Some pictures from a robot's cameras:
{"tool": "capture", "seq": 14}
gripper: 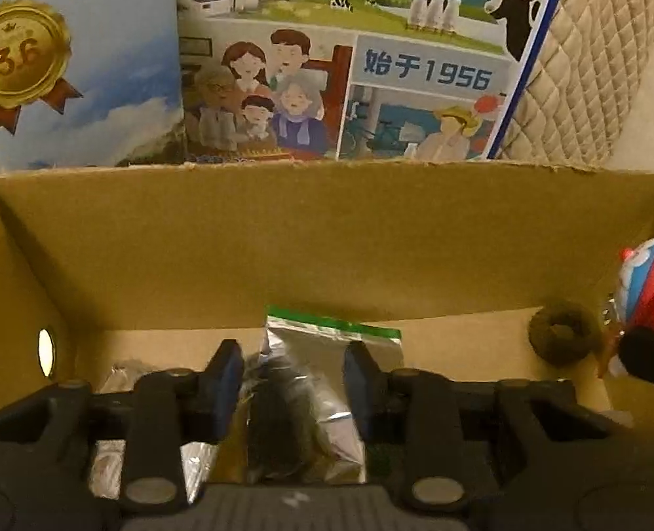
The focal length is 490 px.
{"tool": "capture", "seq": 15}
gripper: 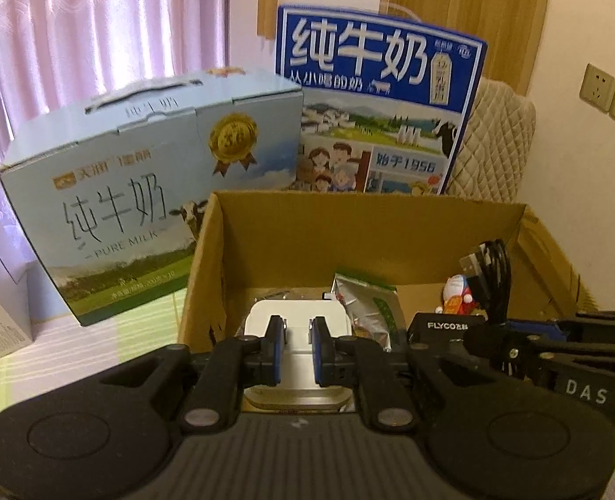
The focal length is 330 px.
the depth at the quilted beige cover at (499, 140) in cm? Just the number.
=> 56.9
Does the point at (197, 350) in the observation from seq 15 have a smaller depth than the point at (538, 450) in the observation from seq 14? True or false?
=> false
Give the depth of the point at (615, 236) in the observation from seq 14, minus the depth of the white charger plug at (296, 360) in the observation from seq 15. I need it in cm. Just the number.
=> 9.7
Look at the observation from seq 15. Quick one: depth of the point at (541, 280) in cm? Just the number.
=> 27.7
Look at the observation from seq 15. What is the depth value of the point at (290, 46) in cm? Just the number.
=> 29.1
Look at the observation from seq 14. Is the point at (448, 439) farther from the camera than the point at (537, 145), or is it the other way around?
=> point at (537, 145)
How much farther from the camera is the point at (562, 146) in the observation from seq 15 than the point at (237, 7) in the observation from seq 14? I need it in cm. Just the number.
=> 34.4
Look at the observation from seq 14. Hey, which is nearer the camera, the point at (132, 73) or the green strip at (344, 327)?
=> point at (132, 73)
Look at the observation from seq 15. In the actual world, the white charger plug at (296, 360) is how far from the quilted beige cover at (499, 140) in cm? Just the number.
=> 64.9
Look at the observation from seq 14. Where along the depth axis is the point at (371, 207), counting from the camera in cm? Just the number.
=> 19.5
